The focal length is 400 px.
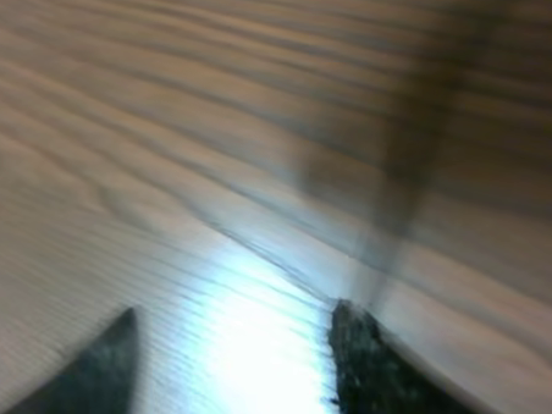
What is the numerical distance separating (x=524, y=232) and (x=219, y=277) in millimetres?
106

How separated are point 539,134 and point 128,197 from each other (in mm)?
148

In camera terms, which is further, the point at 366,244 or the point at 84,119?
the point at 84,119

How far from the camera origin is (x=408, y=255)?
141 millimetres

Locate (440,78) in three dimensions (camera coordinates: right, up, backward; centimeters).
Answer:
(5.1, 4.0, -13.0)

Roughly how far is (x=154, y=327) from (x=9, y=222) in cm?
9.6

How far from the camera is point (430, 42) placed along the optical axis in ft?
0.423

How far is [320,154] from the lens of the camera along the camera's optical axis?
14.3 cm

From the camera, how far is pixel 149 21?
0.151m

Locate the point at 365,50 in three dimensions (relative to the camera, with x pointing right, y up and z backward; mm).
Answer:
(29, 51, -134)

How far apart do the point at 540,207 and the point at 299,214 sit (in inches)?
2.88

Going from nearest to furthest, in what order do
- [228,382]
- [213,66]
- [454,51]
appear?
[454,51] < [213,66] < [228,382]

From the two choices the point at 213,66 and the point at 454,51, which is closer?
the point at 454,51

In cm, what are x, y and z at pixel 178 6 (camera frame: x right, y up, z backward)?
(-3.7, 7.7, -14.8)

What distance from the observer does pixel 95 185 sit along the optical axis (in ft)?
0.560

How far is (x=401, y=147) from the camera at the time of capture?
13.6 centimetres

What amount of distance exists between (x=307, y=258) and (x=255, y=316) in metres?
0.033

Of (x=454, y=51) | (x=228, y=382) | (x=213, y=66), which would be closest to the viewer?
(x=454, y=51)

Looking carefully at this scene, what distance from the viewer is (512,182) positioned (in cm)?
13.0

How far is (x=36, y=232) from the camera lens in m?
0.185

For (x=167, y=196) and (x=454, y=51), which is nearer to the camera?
(x=454, y=51)

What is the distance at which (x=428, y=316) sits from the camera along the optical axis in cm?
14.3

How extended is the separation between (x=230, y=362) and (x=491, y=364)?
0.095 meters
